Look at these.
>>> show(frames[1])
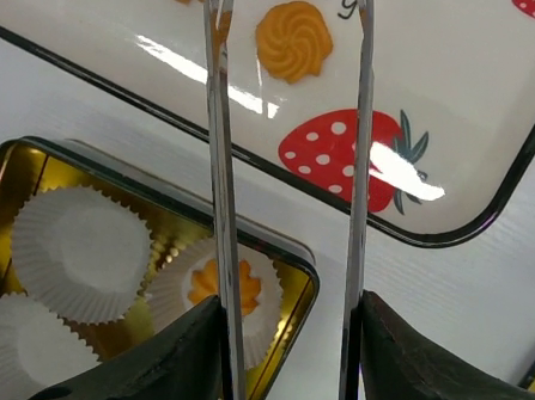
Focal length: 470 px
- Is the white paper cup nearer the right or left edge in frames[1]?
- Left.
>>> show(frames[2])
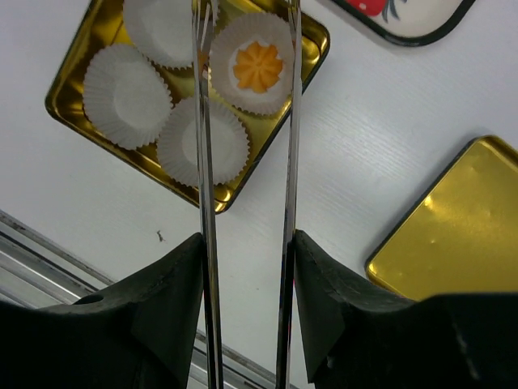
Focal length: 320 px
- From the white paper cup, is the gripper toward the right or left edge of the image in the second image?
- Right.
